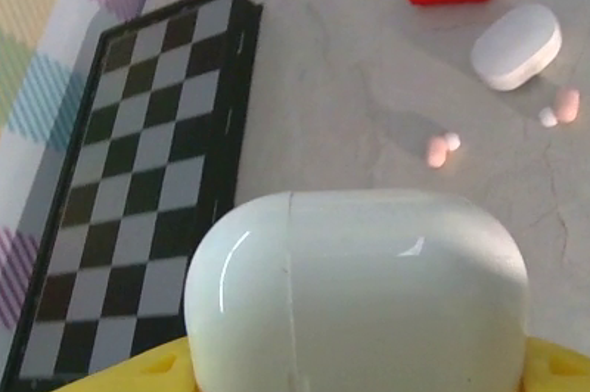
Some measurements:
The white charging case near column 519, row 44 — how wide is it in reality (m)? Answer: Just about 0.058 m.
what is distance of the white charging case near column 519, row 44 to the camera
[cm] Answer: About 36.4 cm.
